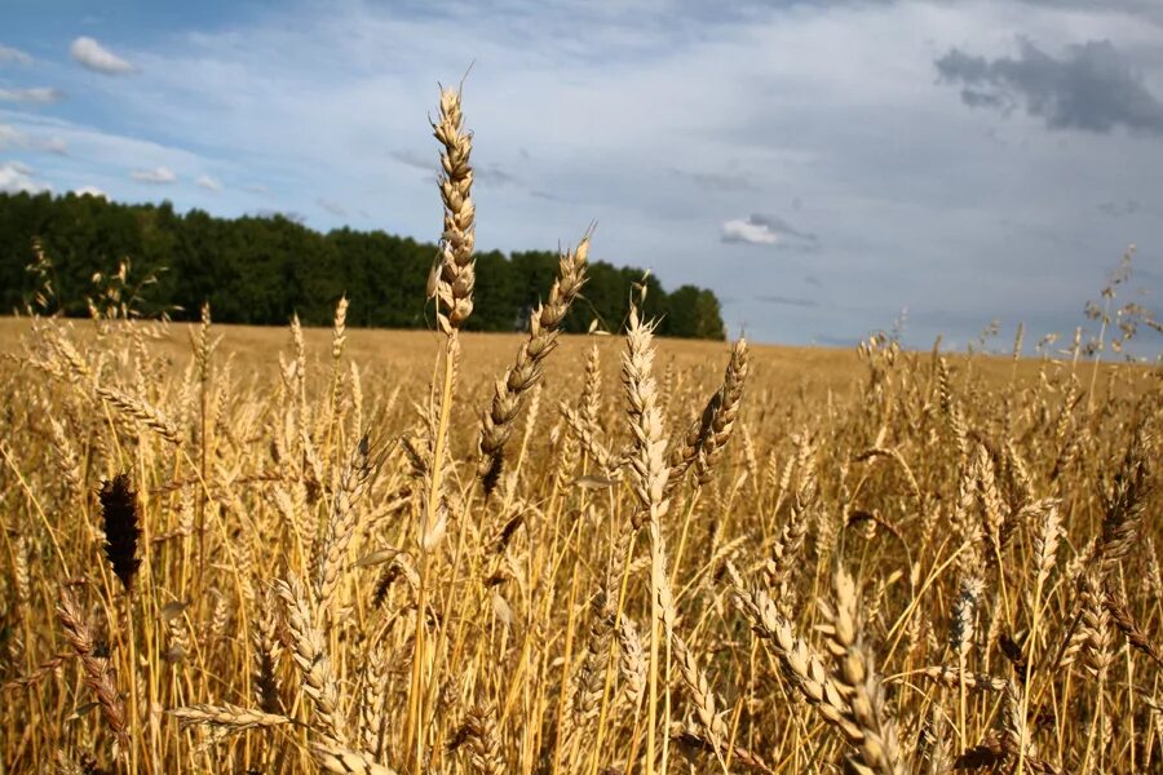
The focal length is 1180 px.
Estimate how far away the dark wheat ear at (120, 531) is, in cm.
52.9
